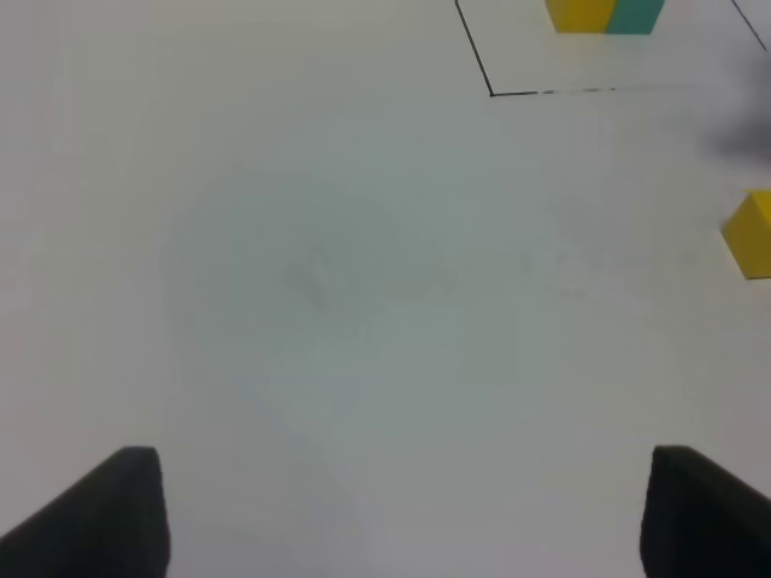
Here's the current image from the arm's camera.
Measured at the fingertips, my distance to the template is 17.0 inches.
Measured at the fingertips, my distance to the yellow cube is 14.8 inches.
